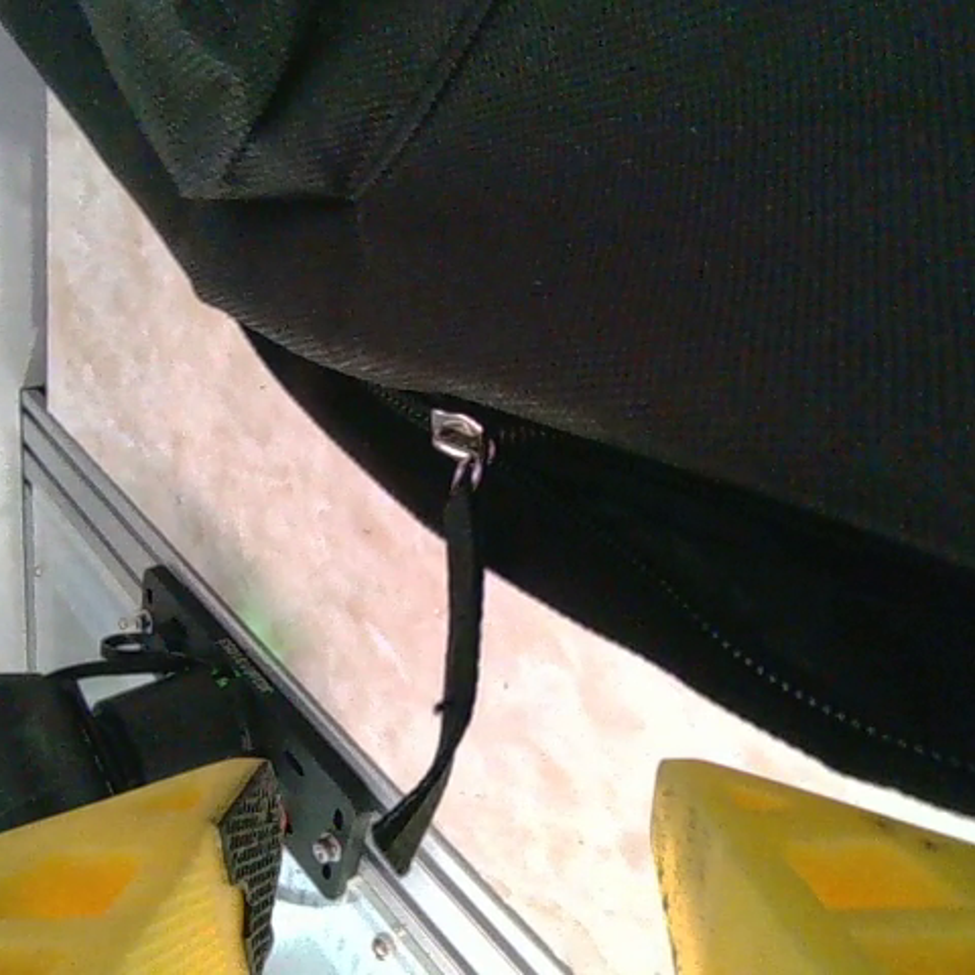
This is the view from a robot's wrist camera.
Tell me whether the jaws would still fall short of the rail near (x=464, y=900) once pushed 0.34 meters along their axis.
Nope.

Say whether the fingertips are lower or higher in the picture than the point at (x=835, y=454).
The fingertips are lower in the picture.

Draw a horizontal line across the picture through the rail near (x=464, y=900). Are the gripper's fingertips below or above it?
The gripper's fingertips appear above the rail near (x=464, y=900) in the picture.

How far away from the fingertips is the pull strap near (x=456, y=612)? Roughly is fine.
1 inch.

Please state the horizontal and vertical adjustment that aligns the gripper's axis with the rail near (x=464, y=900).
The gripper should go 0.002 meters right and 0.202 meters down.

